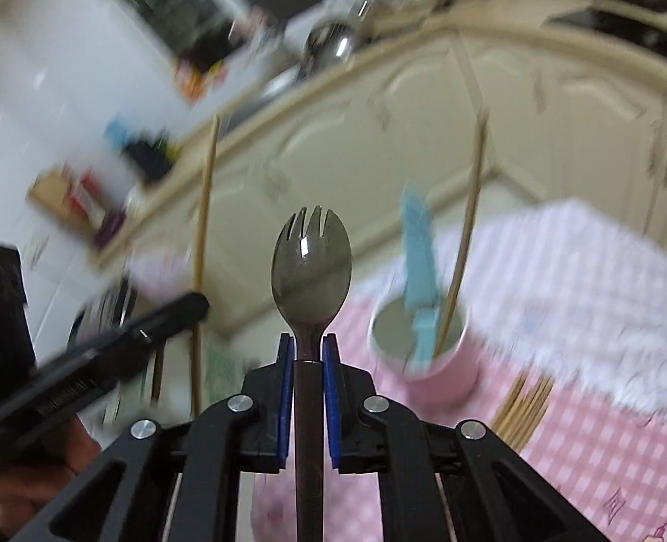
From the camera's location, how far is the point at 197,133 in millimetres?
1381

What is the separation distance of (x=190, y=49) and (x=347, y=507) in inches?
71.75

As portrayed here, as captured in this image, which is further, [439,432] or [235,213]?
[235,213]

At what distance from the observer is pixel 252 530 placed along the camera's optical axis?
271 millimetres

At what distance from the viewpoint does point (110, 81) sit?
3.359 ft

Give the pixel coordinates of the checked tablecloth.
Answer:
(612, 436)

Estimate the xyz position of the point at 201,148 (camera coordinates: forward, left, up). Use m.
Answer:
(1.139, 0.532, 0.504)

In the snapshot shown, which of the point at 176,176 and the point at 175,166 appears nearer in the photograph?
the point at 176,176

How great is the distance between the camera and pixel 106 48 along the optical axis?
0.914 meters

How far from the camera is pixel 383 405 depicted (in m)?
0.084

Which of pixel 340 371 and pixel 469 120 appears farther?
pixel 469 120

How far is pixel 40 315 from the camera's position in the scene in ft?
2.370

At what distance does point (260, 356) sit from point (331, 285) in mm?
1372

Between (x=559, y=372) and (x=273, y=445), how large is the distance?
0.289 meters

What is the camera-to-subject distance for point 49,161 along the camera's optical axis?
106.7 cm

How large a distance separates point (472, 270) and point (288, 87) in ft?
3.968

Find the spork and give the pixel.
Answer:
(310, 267)

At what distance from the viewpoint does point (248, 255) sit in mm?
1261

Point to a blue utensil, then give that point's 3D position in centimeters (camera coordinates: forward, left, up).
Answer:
[418, 257], at (22.8, -6.3, 1.0)

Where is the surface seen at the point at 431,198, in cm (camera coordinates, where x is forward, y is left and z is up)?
(129.4, -42.5, 31.2)
